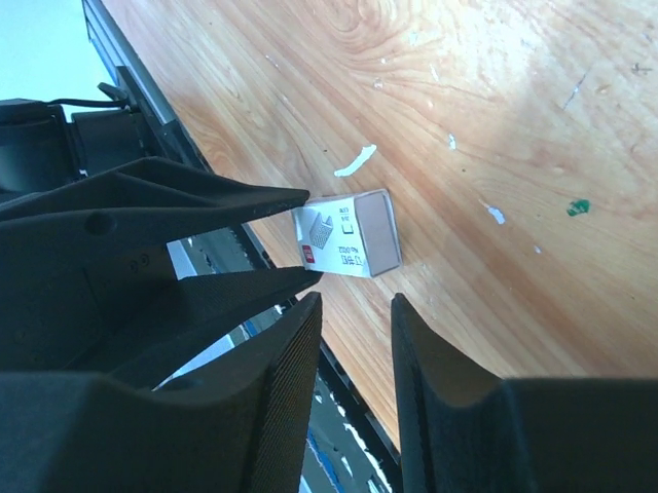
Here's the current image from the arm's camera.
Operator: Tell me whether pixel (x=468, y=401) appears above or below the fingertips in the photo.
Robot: below
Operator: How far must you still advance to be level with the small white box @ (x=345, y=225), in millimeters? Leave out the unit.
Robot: 31
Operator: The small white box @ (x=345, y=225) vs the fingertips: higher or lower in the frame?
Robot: higher
